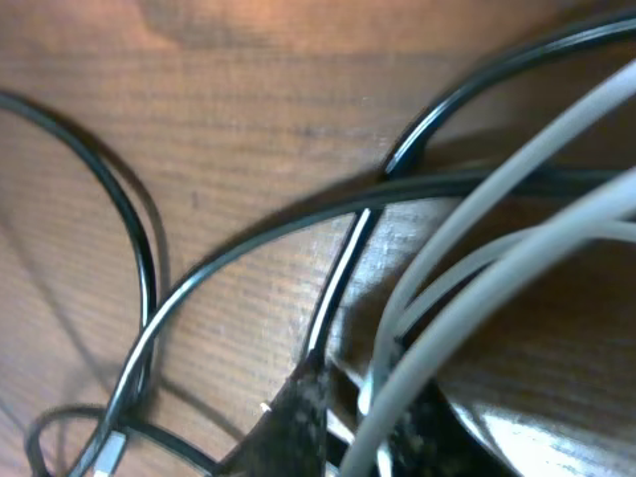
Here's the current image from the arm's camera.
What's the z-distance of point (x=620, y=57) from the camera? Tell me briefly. About 6 cm.
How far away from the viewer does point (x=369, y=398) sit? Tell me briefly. The depth is 10 cm.
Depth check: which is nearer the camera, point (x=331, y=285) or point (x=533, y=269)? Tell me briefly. Pretty sure it's point (x=533, y=269).
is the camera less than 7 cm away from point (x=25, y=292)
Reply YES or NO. NO.
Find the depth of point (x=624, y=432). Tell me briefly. Somewhere near 8 cm.
